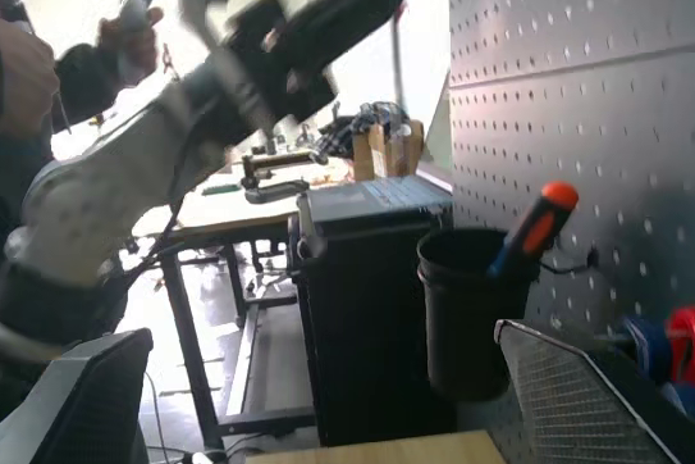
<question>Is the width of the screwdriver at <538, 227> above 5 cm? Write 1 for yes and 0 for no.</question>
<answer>0</answer>
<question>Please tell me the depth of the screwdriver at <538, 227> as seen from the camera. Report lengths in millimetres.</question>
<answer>approximately 301 mm</answer>
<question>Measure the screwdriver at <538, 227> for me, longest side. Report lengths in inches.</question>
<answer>approximately 2.6 in</answer>
